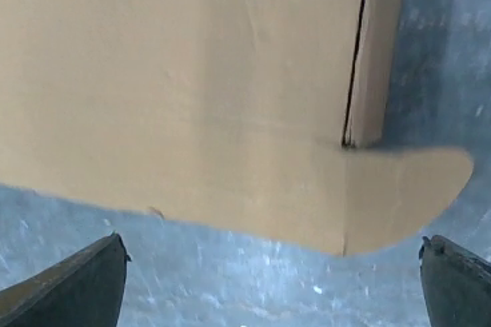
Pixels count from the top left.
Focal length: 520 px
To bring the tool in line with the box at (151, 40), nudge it left.
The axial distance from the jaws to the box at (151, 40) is 11.5 cm.
